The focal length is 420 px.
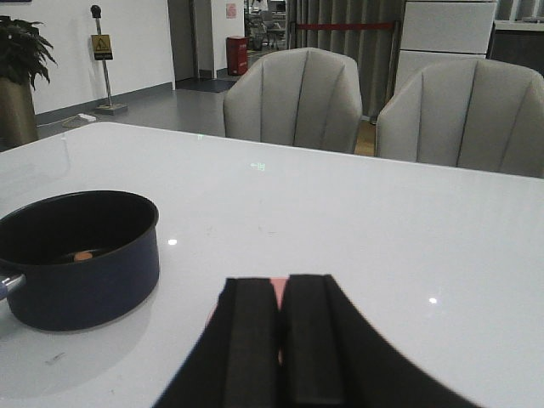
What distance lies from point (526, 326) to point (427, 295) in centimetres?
10.1

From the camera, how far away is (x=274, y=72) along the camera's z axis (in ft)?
4.759

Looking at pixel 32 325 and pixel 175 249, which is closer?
pixel 32 325

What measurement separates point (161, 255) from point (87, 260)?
16.7 cm

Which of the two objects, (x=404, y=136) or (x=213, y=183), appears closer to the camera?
(x=213, y=183)

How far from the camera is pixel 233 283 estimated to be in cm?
10.7

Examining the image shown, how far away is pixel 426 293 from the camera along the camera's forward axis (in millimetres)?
493

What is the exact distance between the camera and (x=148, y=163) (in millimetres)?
877

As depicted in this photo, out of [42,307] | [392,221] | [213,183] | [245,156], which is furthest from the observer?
[245,156]

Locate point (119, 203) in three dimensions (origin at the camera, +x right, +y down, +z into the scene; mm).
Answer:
(-193, 12, 539)

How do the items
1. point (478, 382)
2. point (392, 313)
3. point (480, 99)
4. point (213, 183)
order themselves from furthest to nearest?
point (480, 99)
point (213, 183)
point (392, 313)
point (478, 382)

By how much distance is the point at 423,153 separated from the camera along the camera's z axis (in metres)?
1.278

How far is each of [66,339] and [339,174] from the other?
56.4cm

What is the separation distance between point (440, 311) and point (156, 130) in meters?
0.851

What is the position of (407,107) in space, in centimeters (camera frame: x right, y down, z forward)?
(40.7, -25.5, 123.9)

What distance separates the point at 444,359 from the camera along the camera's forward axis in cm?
40.1

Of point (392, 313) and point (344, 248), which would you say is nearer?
point (392, 313)

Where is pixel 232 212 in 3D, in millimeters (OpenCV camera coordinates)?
(-60, 29, 677)

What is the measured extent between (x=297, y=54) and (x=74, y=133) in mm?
775

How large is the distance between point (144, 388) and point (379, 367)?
35.2 cm

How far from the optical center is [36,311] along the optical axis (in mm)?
413

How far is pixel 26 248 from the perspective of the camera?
488 mm

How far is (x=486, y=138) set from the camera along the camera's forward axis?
1.210m
